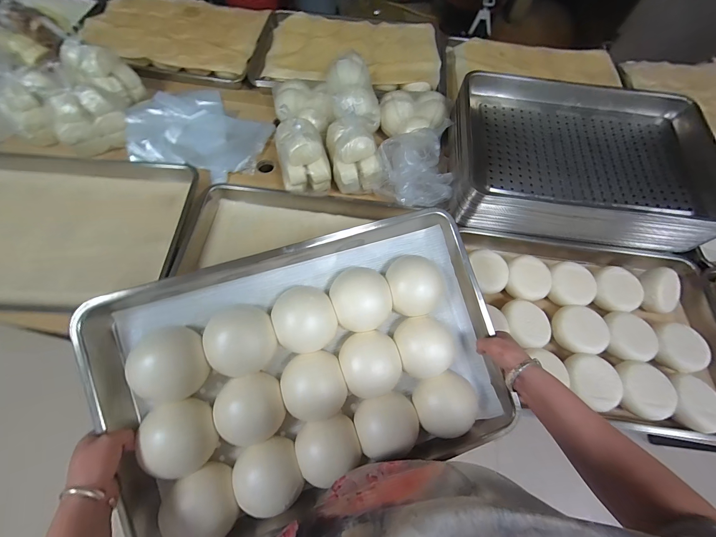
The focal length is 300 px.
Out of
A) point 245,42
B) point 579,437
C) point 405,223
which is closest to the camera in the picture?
point 579,437

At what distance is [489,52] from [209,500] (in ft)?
4.470

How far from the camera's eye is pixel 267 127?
0.884m

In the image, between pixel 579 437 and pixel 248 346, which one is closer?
pixel 579 437

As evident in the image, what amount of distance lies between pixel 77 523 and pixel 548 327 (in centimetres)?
76.8

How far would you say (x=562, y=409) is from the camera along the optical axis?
1.268 ft

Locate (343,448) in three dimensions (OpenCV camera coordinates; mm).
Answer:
(-22, 273, 455)

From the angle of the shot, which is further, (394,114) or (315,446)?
(394,114)

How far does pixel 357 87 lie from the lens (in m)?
0.738

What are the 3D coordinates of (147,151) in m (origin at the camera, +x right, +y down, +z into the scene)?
(-0.544, -0.303, 0.780)

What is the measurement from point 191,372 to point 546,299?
70.7 centimetres

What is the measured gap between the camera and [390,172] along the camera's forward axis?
0.700 meters

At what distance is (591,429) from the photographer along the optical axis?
14.18 inches

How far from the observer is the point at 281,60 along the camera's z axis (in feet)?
2.908

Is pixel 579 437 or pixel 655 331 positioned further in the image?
pixel 655 331

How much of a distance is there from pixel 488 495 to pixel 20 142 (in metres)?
1.226

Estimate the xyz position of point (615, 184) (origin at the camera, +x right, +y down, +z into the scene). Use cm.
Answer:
(61.3, -20.1, 71.6)

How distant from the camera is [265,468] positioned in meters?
0.438

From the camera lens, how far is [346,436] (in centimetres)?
46.2

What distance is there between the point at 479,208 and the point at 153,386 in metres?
0.685

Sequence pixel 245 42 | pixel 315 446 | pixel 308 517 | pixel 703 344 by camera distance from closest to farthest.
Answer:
pixel 308 517
pixel 315 446
pixel 703 344
pixel 245 42

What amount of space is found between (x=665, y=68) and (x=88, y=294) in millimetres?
1773

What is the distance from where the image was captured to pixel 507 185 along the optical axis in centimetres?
69.3
